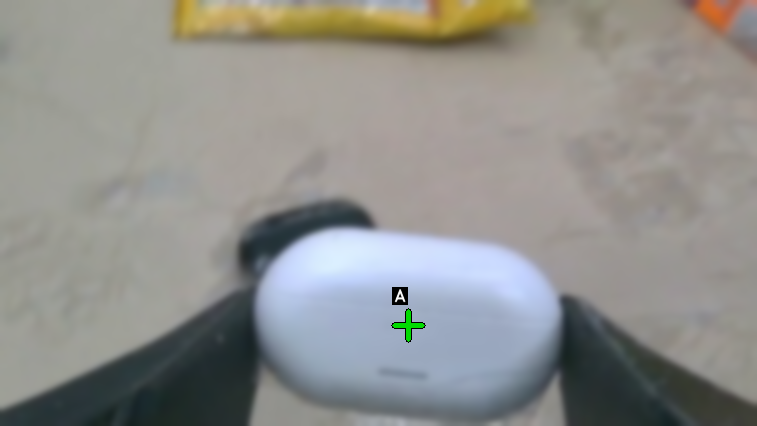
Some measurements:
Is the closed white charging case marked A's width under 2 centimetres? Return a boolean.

false

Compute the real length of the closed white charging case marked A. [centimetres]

approx. 6.4 centimetres

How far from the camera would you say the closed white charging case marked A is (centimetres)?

approx. 12.6 centimetres

